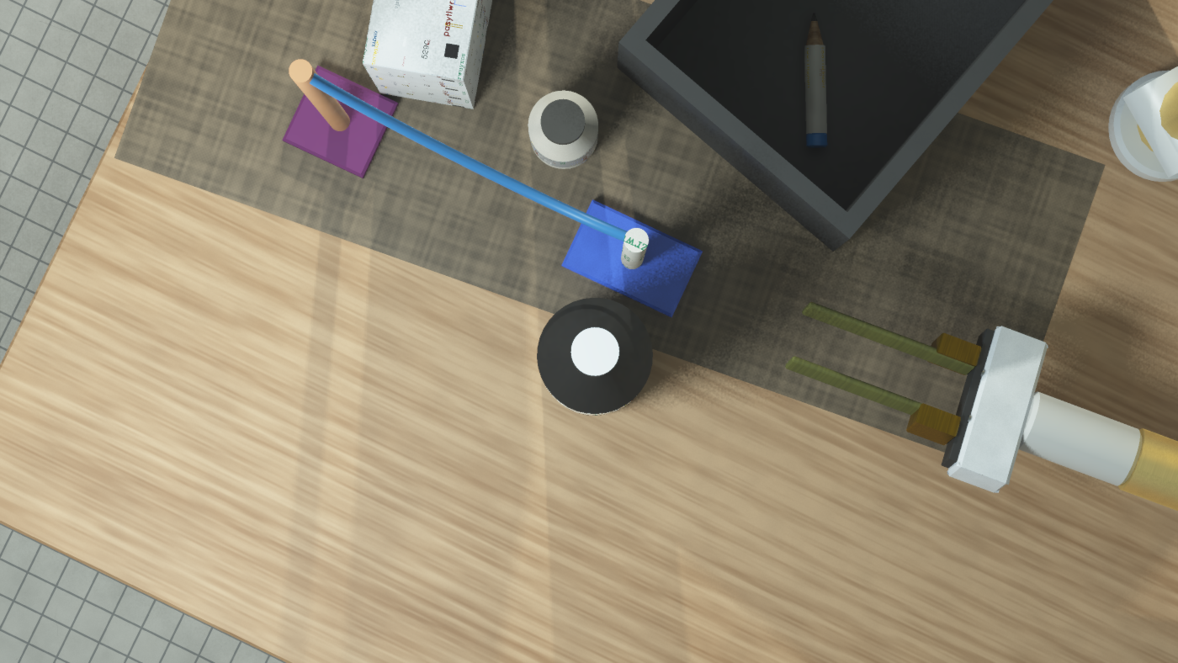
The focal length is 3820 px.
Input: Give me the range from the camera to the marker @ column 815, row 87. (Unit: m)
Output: About 2.67m from the camera.
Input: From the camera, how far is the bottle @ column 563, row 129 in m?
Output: I'd say 2.57m.
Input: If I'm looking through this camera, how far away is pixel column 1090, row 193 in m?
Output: Estimated at 2.69m.
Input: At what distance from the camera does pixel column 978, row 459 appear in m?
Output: Somewhere near 2.56m.
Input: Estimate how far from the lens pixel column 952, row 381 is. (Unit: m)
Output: I'd estimate 2.68m.
